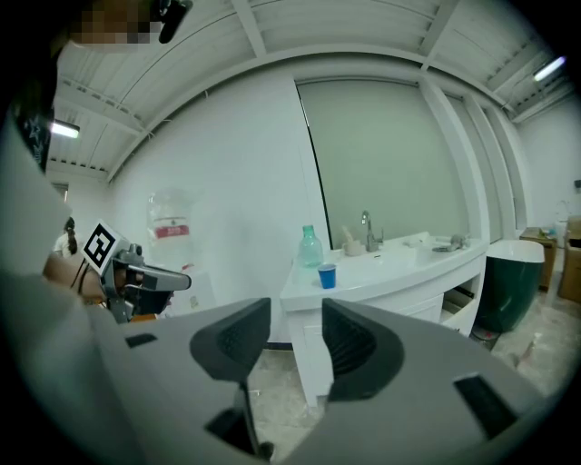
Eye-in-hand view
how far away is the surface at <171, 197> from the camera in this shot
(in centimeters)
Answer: 57.8
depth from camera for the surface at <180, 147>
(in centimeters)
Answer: 107.4
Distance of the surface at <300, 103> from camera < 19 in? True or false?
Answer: false
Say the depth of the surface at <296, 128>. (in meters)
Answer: 0.887
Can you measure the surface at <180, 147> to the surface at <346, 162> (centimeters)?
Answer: 165.4
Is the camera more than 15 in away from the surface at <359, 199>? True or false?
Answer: true
